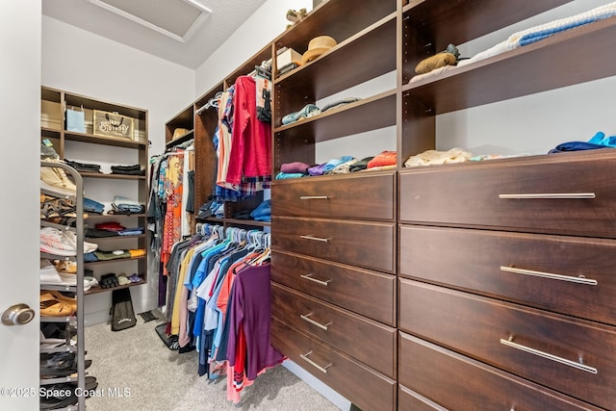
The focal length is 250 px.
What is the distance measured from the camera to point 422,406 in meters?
0.87

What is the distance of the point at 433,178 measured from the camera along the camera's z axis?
842 mm

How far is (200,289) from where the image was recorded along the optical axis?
1.60 metres

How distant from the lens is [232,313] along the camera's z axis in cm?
139

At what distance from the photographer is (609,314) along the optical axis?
58cm

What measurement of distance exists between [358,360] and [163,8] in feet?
9.94

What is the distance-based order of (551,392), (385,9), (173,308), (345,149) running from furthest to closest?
(173,308)
(345,149)
(385,9)
(551,392)

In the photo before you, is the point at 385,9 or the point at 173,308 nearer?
the point at 385,9

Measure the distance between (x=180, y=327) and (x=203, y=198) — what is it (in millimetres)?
1096

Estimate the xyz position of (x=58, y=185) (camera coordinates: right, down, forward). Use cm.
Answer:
(-129, -10, 131)

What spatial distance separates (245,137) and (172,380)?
1780 mm

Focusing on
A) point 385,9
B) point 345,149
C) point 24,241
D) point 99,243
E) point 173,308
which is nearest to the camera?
point 24,241

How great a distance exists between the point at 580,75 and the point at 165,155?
3.10 m

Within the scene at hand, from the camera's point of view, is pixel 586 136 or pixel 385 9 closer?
pixel 586 136

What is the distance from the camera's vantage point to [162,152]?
318 cm

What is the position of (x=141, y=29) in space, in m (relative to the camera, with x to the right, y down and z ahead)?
(-1.68, -1.77, 2.56)

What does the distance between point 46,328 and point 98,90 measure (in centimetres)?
252

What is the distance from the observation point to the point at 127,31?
2602mm

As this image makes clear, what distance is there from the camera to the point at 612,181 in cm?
57

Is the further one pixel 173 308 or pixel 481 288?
pixel 173 308

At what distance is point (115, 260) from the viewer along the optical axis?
2.61m

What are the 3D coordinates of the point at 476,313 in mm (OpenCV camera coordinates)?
(498, 318, 749)

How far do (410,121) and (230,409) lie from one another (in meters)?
1.88
